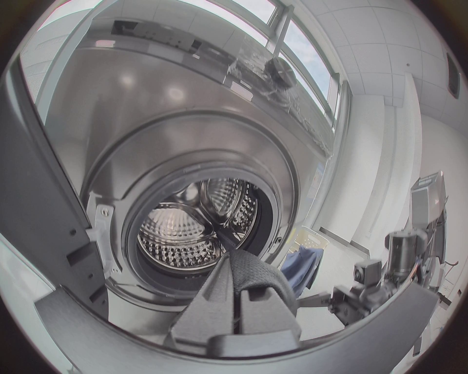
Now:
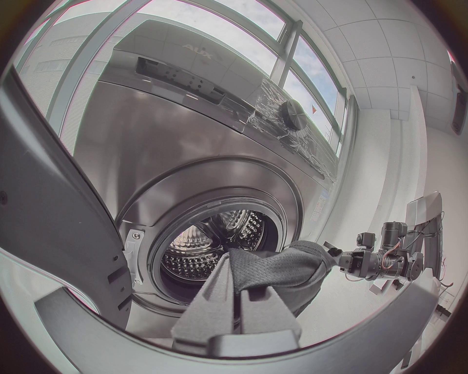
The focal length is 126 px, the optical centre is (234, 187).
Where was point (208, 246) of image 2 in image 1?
[201, 234]
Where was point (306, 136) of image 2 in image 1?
[298, 98]
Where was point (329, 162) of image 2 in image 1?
[325, 133]
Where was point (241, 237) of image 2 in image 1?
[235, 222]
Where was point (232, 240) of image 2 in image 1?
[225, 226]
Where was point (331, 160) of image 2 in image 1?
[326, 131]
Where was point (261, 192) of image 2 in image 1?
[250, 158]
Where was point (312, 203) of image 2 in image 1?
[308, 177]
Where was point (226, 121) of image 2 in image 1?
[204, 71]
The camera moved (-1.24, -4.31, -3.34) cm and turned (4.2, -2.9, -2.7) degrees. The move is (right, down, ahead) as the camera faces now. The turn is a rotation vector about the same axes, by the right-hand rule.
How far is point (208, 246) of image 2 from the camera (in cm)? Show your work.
In image 1: (201, 234)
Lens distortion: small
Without the rotation = (201, 234) rotated by (-4.2, 2.9, 2.7) degrees = (204, 243)
Shift in x = 204 - 208 = -4 px, too small to triangulate
Depth by eye ~ 59.1 cm
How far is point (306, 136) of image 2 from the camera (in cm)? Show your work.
In image 1: (298, 98)
Lens distortion: too large to triangulate
Depth by eye ~ 24.5 cm
